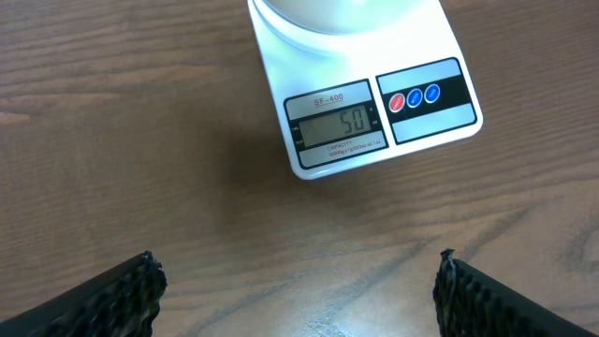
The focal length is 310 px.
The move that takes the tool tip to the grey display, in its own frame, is 3 centimetres to the right, 0 centimetres up and 15 centimetres forward.
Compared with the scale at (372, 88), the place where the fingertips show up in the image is lower.
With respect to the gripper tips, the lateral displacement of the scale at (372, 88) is 5 centimetres to the right.
